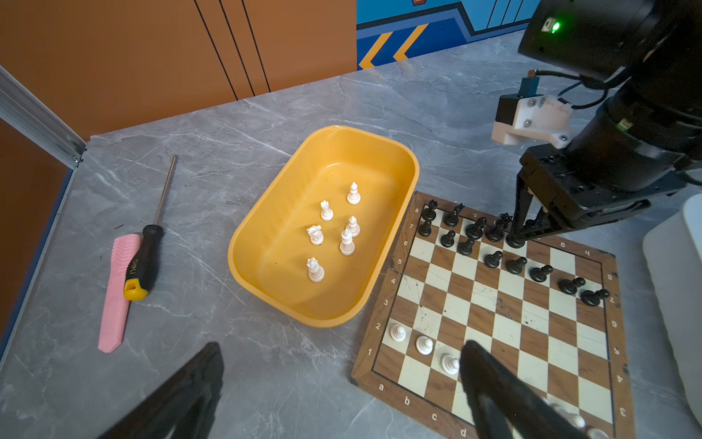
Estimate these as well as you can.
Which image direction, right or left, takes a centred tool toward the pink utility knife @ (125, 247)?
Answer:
Left
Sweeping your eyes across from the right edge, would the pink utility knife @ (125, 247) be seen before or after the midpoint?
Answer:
After
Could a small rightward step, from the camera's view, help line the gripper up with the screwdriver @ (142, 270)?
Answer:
No
